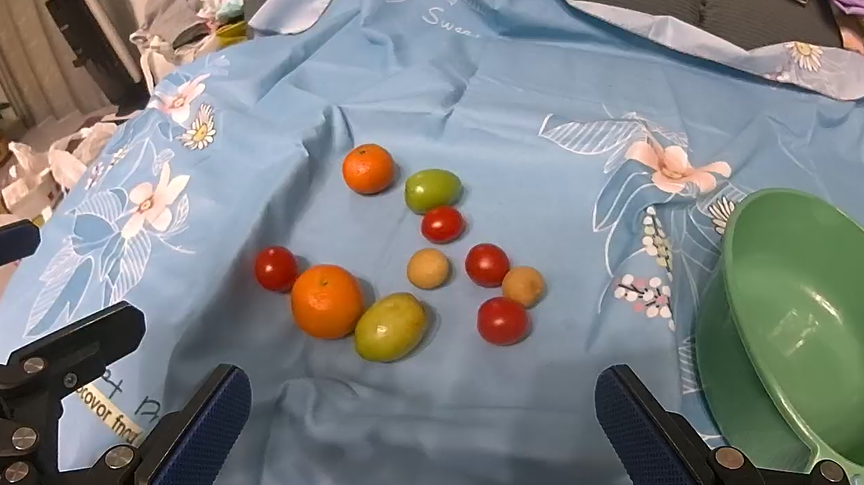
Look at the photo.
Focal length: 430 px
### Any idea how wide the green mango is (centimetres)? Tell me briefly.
Maybe 4.5cm.

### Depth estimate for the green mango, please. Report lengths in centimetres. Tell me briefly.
Looks like 22.8cm.

